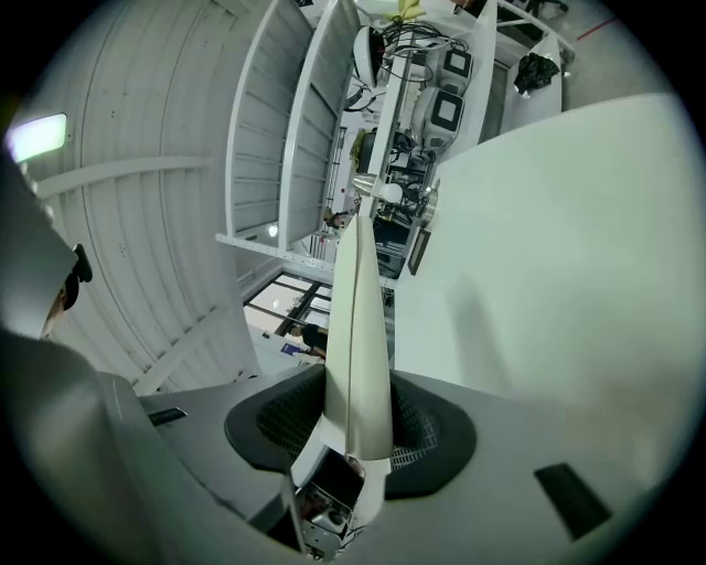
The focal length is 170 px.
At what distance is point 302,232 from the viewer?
1095 mm

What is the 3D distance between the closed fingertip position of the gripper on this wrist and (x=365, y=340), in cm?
2.4

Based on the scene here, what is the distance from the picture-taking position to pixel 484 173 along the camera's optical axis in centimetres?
21.9

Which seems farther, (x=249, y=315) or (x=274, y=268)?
(x=274, y=268)

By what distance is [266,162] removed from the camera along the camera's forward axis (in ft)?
3.206

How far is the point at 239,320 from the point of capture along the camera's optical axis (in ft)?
7.555

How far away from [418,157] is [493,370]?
3463 millimetres

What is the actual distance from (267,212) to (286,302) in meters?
4.446

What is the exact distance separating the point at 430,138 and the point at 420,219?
57.1 centimetres

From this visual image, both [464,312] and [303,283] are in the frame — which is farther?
[303,283]

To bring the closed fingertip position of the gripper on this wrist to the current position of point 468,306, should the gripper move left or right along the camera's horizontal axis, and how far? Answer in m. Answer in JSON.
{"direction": "right", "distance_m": 0.176}

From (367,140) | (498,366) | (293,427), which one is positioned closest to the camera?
(293,427)

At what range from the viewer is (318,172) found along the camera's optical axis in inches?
40.21

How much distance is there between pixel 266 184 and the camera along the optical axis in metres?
1.080

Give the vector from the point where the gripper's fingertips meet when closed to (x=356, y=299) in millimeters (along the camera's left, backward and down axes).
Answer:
(-9, -2, -42)

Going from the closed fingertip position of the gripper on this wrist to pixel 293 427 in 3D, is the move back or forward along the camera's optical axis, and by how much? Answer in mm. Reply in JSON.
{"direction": "back", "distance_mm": 41}

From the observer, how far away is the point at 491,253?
188mm

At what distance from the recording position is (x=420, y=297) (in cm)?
43.2

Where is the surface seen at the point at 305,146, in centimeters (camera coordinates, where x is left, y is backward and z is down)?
(26.5, -73.4, -73.9)

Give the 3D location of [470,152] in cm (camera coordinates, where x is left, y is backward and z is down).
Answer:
(-26.3, -27.2, -29.3)

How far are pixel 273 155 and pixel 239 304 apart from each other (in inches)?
80.89

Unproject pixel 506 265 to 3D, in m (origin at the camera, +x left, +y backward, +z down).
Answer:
(-0.181, -0.155, -0.020)

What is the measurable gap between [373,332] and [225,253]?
230.7 cm

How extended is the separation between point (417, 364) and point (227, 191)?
120.4 centimetres

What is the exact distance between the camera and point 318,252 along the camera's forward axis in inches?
249.87

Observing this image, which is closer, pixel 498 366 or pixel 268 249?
pixel 498 366

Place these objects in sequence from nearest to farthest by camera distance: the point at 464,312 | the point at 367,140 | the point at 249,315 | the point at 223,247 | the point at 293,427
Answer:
the point at 293,427
the point at 464,312
the point at 367,140
the point at 223,247
the point at 249,315
